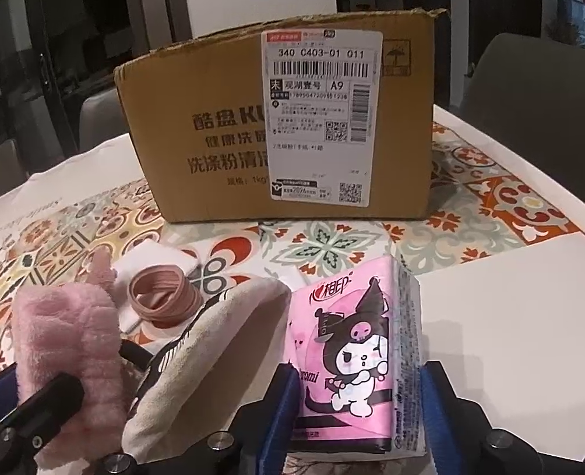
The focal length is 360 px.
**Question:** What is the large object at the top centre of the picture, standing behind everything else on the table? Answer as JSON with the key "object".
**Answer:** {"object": "cardboard box"}

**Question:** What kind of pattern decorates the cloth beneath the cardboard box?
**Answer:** A colourful floral pattern

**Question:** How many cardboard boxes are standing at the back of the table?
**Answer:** There is one cardboard box.

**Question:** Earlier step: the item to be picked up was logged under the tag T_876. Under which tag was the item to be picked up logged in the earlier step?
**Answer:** The item was logged under the tag T_876.

**Question:** Of the white table near (557, 342) and the spot near (213, 360), which lies nearer to the camera?
**Answer:** the spot near (213, 360)

**Question:** From this vantage point, how far off is the pink cartoon tissue pack near (352, 360)? Measure in inches.
**Answer:** 4.2 inches

